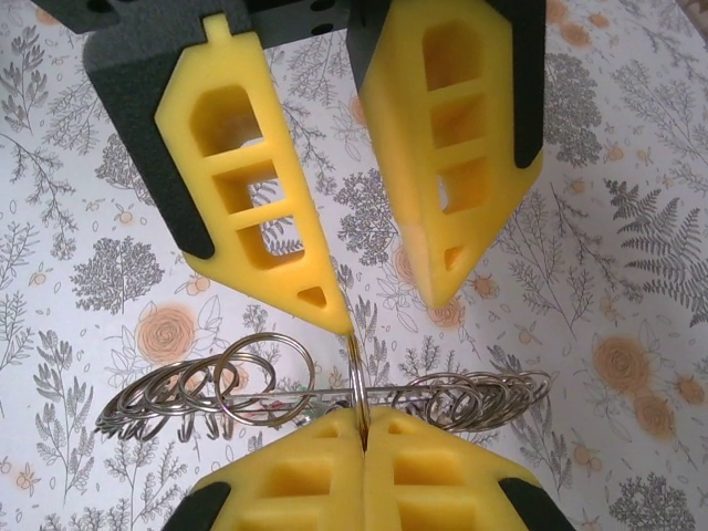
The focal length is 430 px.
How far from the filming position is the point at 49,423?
278 millimetres

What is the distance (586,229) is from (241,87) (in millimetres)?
367

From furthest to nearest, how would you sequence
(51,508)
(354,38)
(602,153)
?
(602,153)
(51,508)
(354,38)

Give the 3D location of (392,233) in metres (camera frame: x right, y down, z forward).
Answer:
(0.028, -0.025, 0.347)

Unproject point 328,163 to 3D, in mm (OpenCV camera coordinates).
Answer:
(-25, -85, 363)

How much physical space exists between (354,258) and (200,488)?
27.8cm

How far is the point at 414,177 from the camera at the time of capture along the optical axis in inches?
3.34

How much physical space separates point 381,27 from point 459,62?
0.016 meters

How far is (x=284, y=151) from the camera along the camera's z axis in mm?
75

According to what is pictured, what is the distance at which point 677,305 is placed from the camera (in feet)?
1.155

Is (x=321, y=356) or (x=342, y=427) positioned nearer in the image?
(x=342, y=427)

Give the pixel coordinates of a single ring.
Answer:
(356, 375)

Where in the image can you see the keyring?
[167, 399]

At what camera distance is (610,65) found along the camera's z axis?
1.425 feet

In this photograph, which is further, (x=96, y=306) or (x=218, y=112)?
(x=96, y=306)

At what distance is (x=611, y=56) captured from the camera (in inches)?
17.28

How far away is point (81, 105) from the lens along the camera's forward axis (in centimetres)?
35.8

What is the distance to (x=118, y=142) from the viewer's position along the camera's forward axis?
13.78 inches

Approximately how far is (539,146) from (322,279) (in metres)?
0.050
